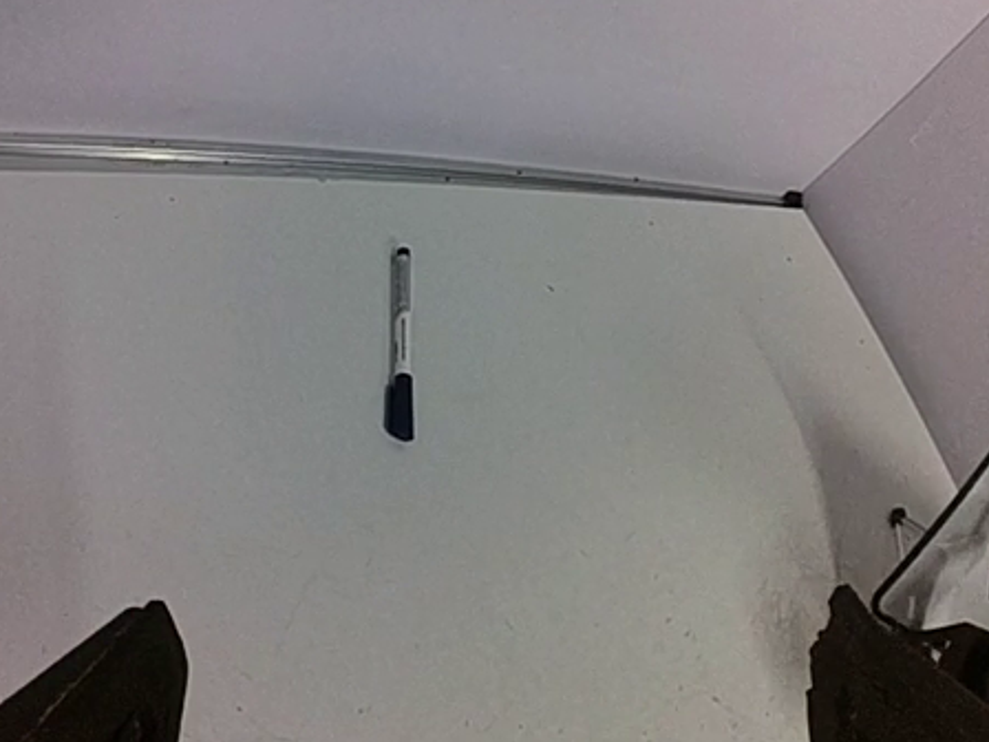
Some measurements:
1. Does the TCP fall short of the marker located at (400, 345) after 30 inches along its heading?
nope
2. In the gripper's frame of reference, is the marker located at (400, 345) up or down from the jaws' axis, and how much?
6.2 inches down
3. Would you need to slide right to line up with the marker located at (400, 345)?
nope
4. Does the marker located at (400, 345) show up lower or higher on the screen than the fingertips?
higher
